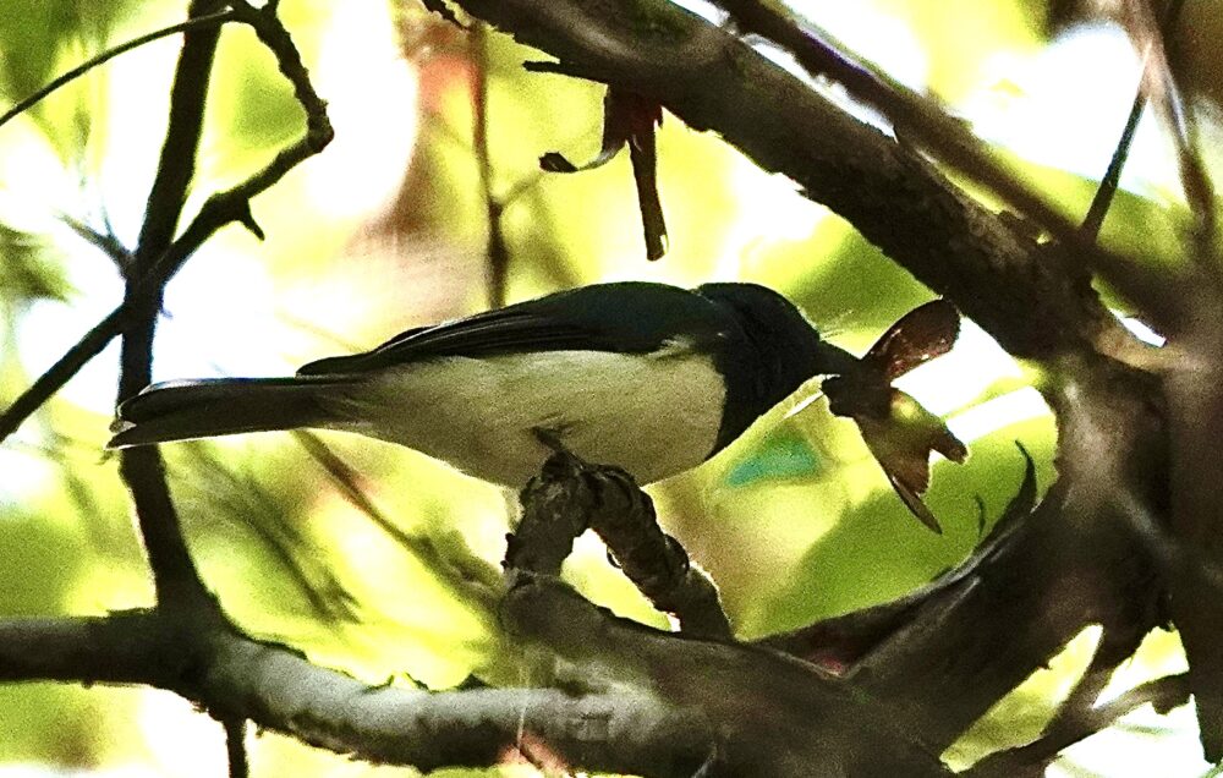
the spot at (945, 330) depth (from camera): 16 in.
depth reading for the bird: 18 in.
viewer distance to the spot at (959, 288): 15 in.
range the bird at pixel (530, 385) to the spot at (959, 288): 4 in.
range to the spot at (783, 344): 17 in.
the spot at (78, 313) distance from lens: 17 in.
